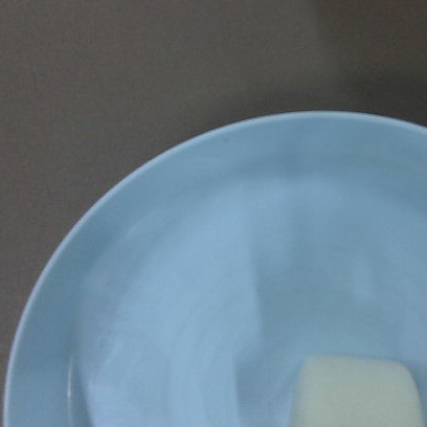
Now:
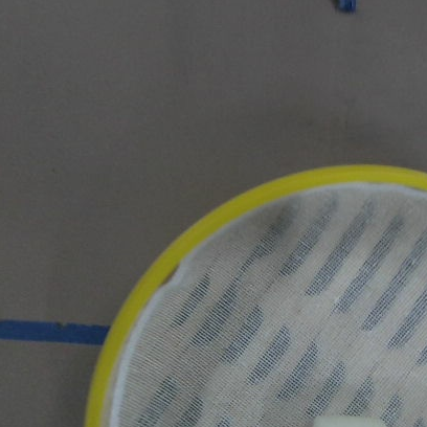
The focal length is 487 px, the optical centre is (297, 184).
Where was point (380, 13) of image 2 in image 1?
out of view
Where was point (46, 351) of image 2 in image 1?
out of view
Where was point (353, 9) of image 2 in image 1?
out of view
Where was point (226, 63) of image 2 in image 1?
out of view
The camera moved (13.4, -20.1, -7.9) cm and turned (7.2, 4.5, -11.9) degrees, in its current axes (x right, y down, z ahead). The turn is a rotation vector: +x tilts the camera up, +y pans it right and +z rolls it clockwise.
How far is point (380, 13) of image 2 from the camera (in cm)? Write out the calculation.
Match in image 1: out of view, so can't triangulate
Depth ≈ 26.3 cm
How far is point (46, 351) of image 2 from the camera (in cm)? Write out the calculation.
Match in image 1: out of view, so can't triangulate
Depth ≈ 24.4 cm
